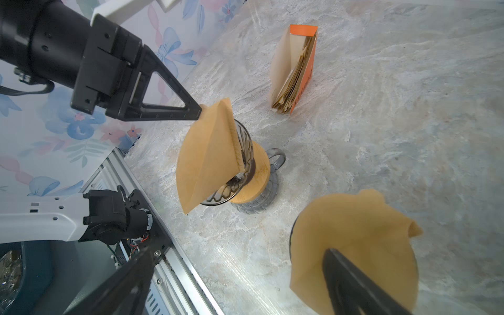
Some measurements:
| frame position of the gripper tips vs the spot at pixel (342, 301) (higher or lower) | higher |
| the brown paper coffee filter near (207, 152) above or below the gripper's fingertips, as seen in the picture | above |
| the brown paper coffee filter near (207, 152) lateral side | left |
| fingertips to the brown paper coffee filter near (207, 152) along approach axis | 10.4 cm |
